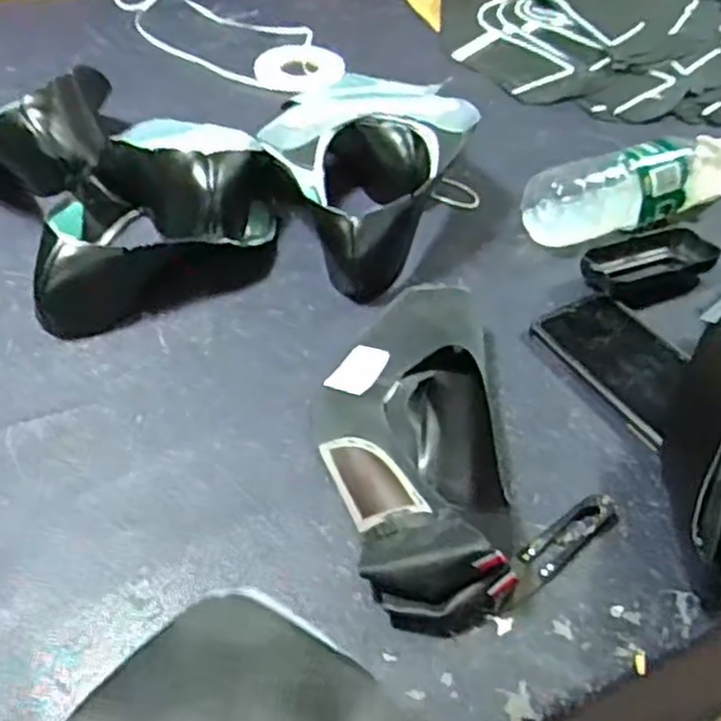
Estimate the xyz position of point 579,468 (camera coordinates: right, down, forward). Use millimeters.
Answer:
(139, 69, 468)

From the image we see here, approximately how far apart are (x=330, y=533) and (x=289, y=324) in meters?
0.188

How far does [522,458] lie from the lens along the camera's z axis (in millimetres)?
475

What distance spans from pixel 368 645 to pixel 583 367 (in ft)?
0.848

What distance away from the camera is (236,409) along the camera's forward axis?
0.506 m

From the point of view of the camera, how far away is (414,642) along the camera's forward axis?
391 millimetres

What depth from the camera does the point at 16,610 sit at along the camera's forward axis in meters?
0.398

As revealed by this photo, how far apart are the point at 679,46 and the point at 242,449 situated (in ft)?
2.369

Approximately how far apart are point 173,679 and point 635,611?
26.1 centimetres

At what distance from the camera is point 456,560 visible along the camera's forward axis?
1.238 feet

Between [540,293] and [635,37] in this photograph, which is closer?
[540,293]

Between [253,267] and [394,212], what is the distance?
0.130 metres

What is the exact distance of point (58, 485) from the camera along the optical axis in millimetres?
455

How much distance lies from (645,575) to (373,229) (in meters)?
0.304

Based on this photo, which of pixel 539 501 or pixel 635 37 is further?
pixel 635 37

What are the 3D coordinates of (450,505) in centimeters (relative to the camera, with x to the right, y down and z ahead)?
(5.2, 8.4, 42.6)

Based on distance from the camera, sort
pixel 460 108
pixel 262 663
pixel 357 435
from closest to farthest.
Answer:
pixel 262 663, pixel 357 435, pixel 460 108

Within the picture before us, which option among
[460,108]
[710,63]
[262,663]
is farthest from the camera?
[710,63]

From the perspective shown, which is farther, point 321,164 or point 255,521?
point 321,164

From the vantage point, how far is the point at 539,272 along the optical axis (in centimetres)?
62.5

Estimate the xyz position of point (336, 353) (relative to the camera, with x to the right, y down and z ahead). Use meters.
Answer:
(-0.017, -0.005, 0.540)

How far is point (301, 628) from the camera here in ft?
0.962

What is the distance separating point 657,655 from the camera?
0.392m
